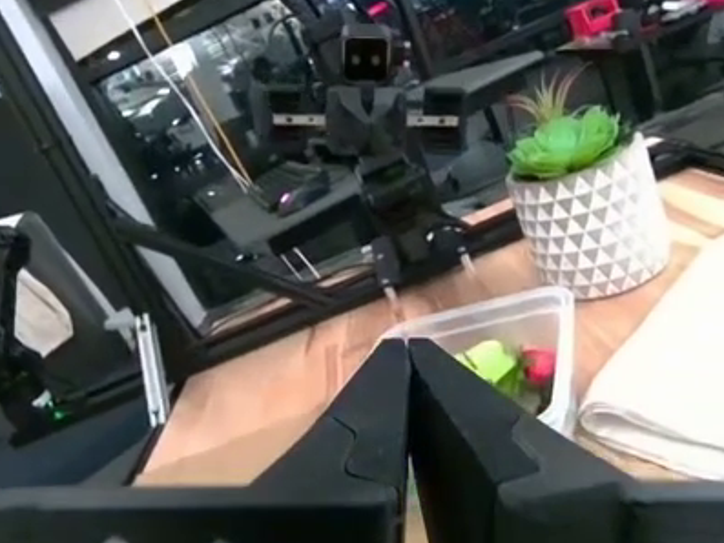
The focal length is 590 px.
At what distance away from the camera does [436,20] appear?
3.70 m

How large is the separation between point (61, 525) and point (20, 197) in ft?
11.73

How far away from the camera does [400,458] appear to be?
0.211ft

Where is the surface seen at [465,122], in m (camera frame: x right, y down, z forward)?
(0.100, -0.144, 0.569)

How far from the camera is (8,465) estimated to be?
1620 millimetres

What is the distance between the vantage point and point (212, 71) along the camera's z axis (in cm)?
363.3

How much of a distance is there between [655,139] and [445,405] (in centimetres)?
93.5

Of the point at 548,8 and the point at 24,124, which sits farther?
the point at 548,8

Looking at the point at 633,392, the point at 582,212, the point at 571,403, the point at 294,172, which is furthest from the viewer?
the point at 294,172

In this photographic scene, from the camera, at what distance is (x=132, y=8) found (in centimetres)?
360.6

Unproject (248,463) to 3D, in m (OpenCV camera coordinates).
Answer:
(-0.107, 0.182, 0.559)

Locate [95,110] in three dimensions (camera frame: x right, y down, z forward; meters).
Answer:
(-1.665, -1.009, 3.644)

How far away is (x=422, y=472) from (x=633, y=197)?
50.6 centimetres

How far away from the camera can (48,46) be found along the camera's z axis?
3556mm

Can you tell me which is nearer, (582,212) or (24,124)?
(582,212)

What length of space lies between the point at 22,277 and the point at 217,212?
704 mm

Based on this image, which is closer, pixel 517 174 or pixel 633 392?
pixel 633 392

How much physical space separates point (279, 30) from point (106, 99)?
1.16 m

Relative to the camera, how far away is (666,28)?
2307 millimetres

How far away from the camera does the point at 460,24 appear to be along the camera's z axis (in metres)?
3.71

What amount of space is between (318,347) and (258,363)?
89mm

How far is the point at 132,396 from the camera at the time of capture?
83.8 centimetres

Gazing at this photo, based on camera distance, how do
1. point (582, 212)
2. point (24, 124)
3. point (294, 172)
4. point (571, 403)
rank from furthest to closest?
point (294, 172) → point (24, 124) → point (582, 212) → point (571, 403)
